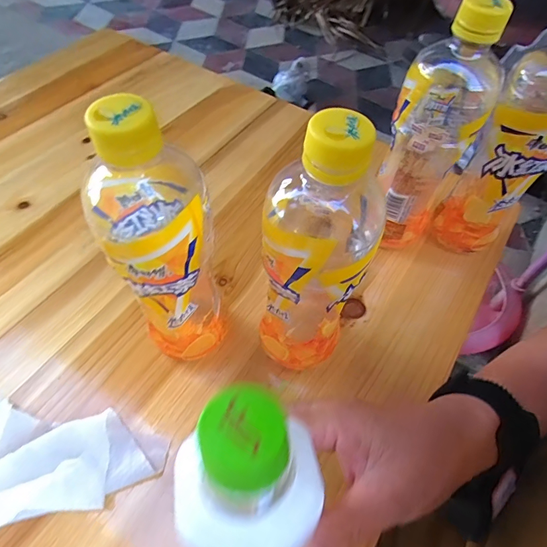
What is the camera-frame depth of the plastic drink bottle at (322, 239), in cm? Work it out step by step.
Edges: (325, 108), (321, 361)
Actual size across the line of sight ≈ 15.7 cm
Apparent size = √((325 - 321)² + (361 - 108)²) = 253 px
Focal length ≈ 390 px
Distance = focal length · actual size / apparent size = 390 · 15.7 / 253 = 24.2 cm
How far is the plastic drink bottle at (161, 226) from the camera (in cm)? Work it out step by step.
Edges: (94, 100), (216, 345)
Actual size across the line of sight ≈ 18.2 cm
Apparent size = √((216 - 94)² + (345 - 100)²) = 274 px
Distance = focal length · actual size / apparent size = 390 · 18.2 / 274 = 25.9 cm
